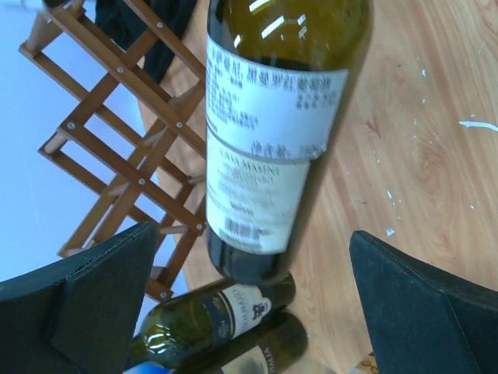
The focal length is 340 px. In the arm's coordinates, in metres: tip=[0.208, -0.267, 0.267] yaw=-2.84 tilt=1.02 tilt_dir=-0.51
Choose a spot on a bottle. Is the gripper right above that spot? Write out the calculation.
Bottle: pixel (268, 117)
Spot straight below the gripper: (456, 177)
Gap right in the picture ~ 0.000 m
Gap up in the picture ~ 0.049 m
Picture right, in the arm's axes = (cos(yaw), sin(yaw)) = (cos(-2.84), sin(-2.84)) = (-0.955, -0.297)
Picture up, in the arm's axes = (-sin(yaw), cos(yaw)) = (0.297, -0.955)
Move = gap right * picture right + gap up * picture up = 0.000 * (-0.955, -0.297) + 0.049 * (0.297, -0.955) = (0.015, -0.047) m
New position = tip + move = (0.208, -0.267) + (0.015, -0.047) = (0.223, -0.314) m
Length of the move = sqrt(0.015**2 + (-0.047)**2) = 0.049 m
Lined up (within 0.02 m)? 0.049 >= 0.02, so no
